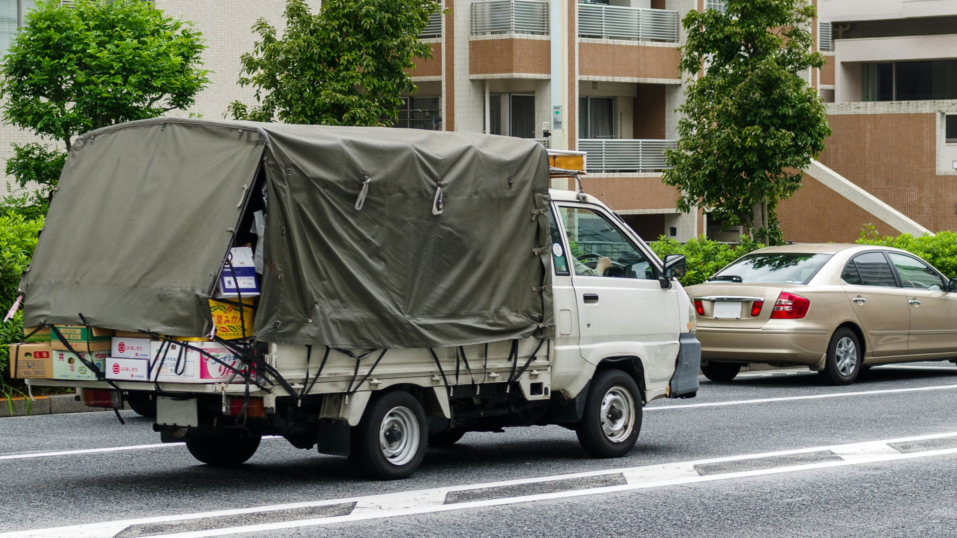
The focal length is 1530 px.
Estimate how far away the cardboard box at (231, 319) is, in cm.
905.5
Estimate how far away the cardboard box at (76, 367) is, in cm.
962.5
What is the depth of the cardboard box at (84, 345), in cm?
950.8
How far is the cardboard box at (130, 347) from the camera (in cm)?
934.4
